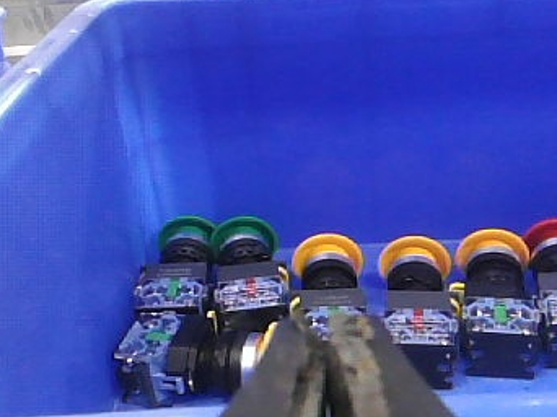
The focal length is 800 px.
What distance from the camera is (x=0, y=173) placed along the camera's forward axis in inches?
11.22

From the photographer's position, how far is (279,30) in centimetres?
41.8

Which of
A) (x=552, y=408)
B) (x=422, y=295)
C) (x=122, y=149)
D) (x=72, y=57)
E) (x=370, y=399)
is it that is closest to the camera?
(x=370, y=399)

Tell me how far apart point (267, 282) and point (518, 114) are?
167 millimetres

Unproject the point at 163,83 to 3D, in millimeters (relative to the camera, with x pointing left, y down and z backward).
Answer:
(62, -68, -436)

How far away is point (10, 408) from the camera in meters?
0.28

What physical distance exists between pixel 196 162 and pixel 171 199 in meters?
0.03

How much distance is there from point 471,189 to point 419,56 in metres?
0.09

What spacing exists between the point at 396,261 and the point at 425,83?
98 millimetres

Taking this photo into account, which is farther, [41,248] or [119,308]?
[119,308]

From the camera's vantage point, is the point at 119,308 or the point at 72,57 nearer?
the point at 72,57

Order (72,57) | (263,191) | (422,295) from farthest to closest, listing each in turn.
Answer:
1. (263,191)
2. (422,295)
3. (72,57)

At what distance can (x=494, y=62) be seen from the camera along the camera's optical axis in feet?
1.38

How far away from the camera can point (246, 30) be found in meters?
0.42

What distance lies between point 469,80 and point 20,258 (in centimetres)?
25.2

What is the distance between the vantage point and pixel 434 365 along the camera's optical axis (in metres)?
0.37

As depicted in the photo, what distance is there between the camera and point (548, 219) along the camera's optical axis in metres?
0.47

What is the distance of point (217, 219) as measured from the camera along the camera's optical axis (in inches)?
18.75

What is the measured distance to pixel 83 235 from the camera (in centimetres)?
36.3

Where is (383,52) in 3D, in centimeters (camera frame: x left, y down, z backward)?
(-5.6, -8.3, -42.2)

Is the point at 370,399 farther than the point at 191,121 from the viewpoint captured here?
No

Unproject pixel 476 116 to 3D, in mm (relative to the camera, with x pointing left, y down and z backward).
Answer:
(-110, -51, -437)

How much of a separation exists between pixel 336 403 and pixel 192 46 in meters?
0.34
